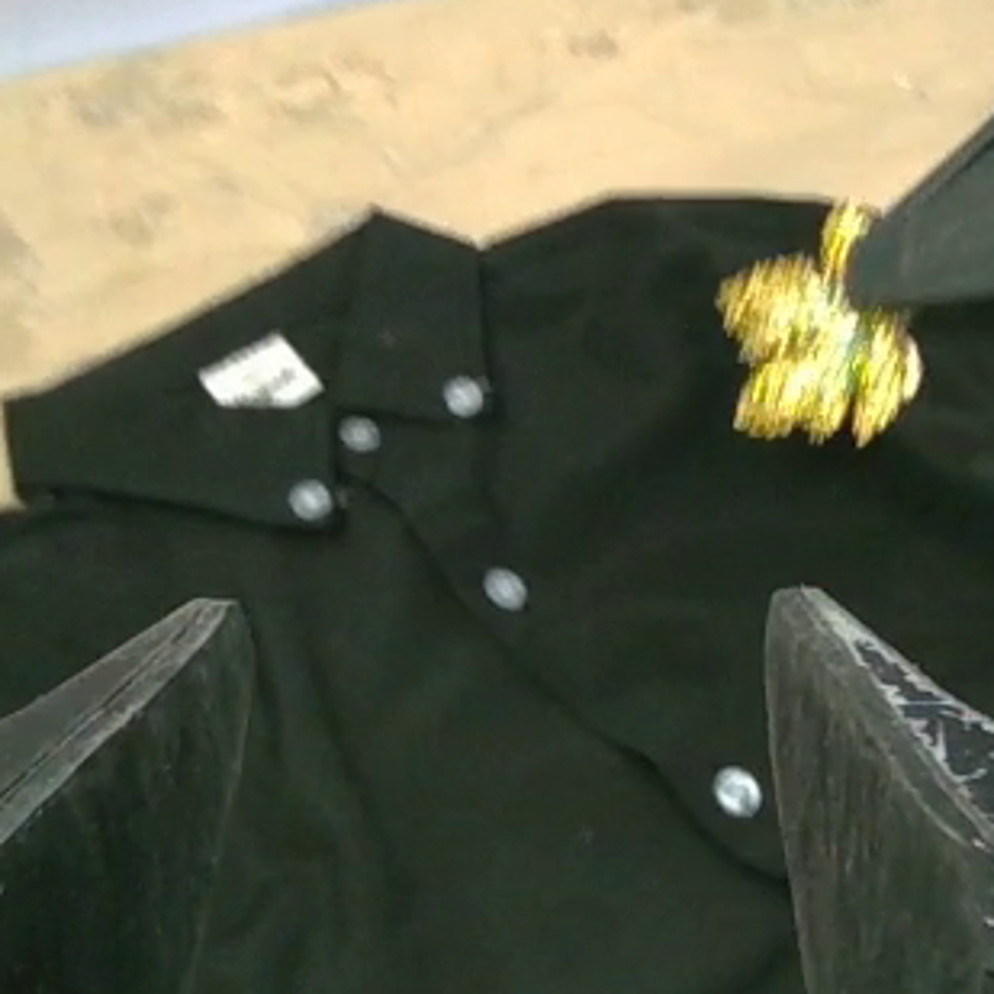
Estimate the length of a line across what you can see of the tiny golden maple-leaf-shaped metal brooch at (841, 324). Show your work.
Actual span ~ 2.9 cm
Edges: (739, 338), (902, 317)
Span in the image = sqrt((902 - 739)**2 + (338 - 317)**2) = 164 px
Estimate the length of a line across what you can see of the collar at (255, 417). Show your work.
Actual span ~ 13.8 cm
Edges: (104, 494), (480, 303)
Span in the image = sqrt((480 - 104)**2 + (494 - 303)**2) = 422 px
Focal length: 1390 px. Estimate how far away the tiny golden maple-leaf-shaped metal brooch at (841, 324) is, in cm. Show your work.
Depth = focal length * actual span / span in the image = 1390 * 2.9 / 164 = 24.6 cm
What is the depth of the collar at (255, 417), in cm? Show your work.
Depth = focal length * actual span / span in the image = 1390 * 13.8 / 422 = 45.5 cm
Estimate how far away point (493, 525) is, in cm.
42.0
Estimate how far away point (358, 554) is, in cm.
41.3
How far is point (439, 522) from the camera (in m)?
0.41
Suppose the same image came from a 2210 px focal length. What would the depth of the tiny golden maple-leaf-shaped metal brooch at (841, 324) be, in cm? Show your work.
Depth = focal length * actual span / span in the image = 2210 * 2.9 / 164 = 39.1 cm
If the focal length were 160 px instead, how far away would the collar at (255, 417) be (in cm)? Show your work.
Depth = focal length * actual span / span in the image = 160 * 13.8 / 422 = 5.2 cm
